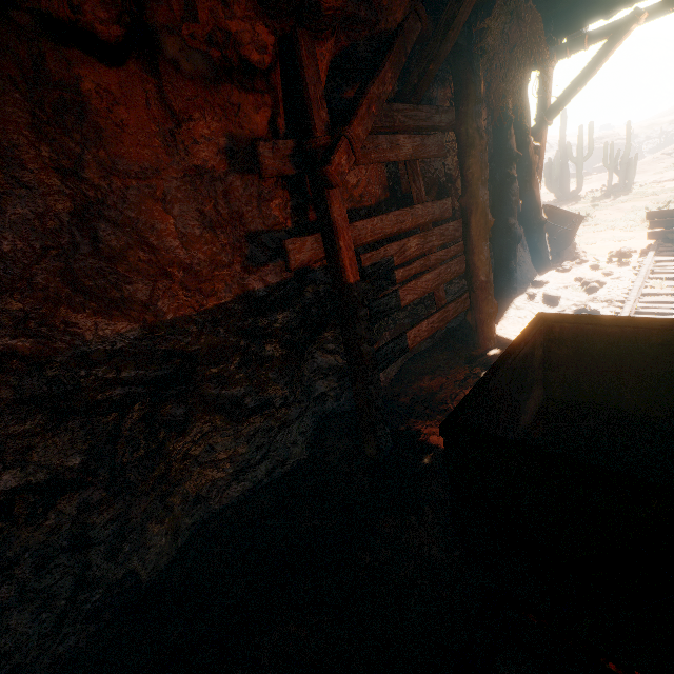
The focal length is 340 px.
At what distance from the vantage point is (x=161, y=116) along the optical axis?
2.09 meters

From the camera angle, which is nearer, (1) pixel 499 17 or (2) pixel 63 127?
(2) pixel 63 127

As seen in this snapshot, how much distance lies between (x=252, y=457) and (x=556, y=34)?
6966 millimetres

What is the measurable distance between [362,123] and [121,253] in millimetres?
1987

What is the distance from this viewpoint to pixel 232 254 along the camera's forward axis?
9.11ft

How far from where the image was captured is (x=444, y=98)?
4418 millimetres

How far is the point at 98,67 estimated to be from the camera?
5.82 ft

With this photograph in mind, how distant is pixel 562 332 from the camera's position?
2367mm

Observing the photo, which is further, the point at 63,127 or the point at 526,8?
the point at 526,8

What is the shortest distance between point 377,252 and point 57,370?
9.06 ft

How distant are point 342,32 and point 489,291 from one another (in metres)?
3.41

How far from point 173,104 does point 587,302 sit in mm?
6460

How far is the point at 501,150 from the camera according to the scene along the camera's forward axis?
5523 millimetres

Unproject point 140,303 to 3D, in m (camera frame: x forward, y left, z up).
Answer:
(2.44, 1.42, 0.24)

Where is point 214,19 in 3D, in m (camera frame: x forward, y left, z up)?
(2.00, 0.73, 1.89)

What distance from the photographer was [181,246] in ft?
7.94

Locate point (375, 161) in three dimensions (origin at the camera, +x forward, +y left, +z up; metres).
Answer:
(3.23, -0.37, 1.68)

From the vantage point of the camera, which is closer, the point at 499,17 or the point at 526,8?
the point at 499,17

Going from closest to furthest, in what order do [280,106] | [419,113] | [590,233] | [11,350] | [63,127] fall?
1. [63,127]
2. [11,350]
3. [280,106]
4. [419,113]
5. [590,233]

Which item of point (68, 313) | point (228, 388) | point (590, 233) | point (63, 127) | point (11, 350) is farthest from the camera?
point (590, 233)

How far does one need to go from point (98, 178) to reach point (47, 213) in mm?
354

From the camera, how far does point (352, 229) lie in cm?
310

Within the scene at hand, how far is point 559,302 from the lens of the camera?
611 cm
